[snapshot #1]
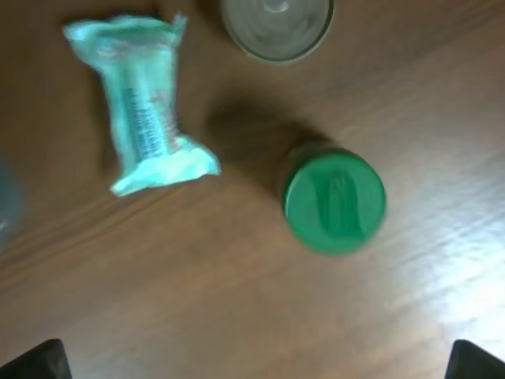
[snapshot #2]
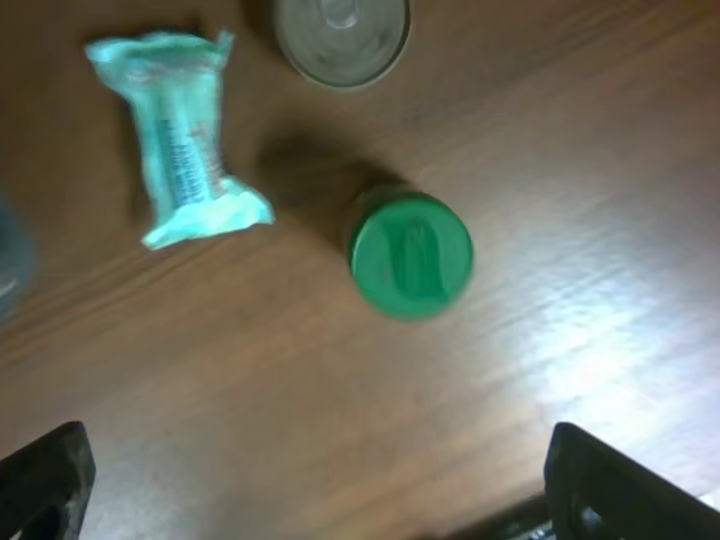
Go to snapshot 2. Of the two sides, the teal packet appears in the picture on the left.
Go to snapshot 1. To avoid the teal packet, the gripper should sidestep right.
